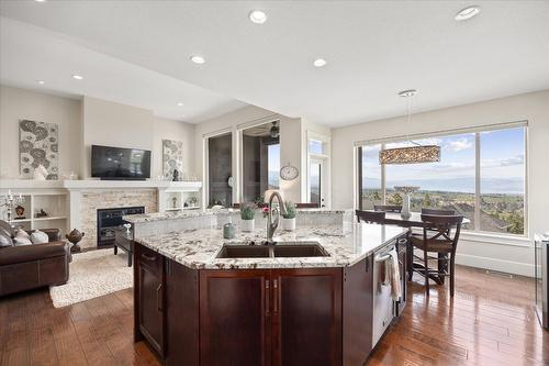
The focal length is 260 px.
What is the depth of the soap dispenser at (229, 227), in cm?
213.7
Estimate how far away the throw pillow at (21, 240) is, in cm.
334.7
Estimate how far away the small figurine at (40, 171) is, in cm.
523.0
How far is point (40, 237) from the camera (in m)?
3.612
